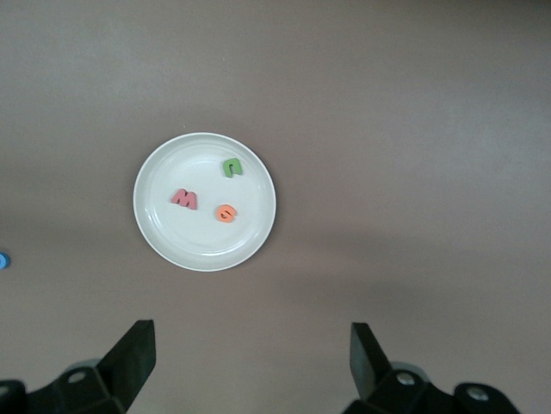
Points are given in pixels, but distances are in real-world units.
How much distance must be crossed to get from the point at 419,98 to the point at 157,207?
41.2 centimetres

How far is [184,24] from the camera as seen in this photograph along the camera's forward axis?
0.445m

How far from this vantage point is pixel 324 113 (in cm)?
47.8

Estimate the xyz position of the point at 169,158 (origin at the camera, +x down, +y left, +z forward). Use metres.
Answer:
(-0.070, 0.151, 0.464)

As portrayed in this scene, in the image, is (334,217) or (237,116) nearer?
(237,116)

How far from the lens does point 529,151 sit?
0.506m

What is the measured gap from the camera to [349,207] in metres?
0.506

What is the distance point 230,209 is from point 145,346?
1.163 ft

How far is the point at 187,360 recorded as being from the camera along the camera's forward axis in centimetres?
54.0

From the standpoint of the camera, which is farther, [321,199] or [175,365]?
[175,365]

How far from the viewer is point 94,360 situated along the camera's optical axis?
0.531 m

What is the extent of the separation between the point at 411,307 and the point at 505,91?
0.358 metres

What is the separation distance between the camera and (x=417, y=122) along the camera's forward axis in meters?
0.488

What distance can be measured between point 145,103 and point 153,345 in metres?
0.394

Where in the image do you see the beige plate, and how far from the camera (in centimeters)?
[172, 232], 49.2 centimeters

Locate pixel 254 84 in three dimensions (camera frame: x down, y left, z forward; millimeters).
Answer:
(-173, 33, 465)

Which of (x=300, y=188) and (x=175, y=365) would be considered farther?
(x=175, y=365)

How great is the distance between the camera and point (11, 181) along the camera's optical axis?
0.471 meters
